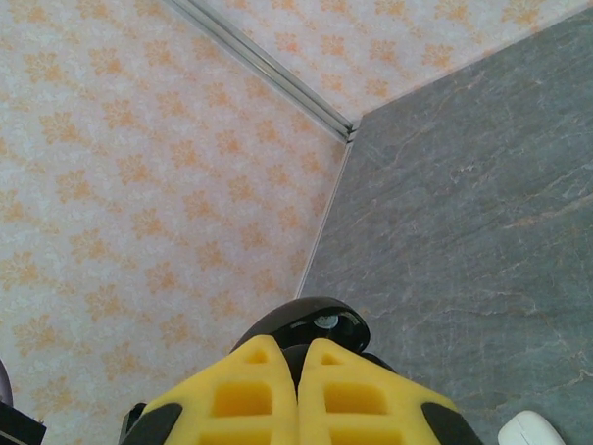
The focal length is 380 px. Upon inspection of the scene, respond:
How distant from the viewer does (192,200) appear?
2.287 ft

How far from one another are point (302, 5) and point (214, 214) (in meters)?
0.40

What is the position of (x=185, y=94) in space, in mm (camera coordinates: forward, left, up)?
(710, 206, 239)

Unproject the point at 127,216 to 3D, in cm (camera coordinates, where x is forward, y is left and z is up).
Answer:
(63.3, 27.8, 1.1)

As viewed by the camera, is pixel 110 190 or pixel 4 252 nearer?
pixel 4 252

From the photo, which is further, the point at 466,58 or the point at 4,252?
the point at 466,58

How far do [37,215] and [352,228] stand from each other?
49.0cm

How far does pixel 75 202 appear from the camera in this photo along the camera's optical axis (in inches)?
23.31

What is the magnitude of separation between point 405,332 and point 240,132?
0.50m

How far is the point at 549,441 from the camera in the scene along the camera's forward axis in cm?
29.4

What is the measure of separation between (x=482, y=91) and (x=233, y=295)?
1.777ft

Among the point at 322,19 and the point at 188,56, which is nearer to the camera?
the point at 322,19

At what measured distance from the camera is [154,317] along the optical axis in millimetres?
639

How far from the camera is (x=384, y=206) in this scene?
62.3 centimetres

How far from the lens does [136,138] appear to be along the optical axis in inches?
25.71

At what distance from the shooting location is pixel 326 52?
2.398 ft

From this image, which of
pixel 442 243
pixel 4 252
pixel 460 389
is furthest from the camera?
pixel 4 252

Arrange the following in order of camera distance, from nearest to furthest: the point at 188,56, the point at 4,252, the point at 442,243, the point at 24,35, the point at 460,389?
the point at 460,389 < the point at 442,243 < the point at 4,252 < the point at 24,35 < the point at 188,56

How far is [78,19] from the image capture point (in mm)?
621

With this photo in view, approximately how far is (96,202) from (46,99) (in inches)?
6.79

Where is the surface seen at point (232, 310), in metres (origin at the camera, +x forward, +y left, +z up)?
(0.717, 0.119, -0.163)

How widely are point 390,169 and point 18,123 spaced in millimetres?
584

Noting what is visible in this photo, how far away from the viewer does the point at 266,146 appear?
31.34 inches
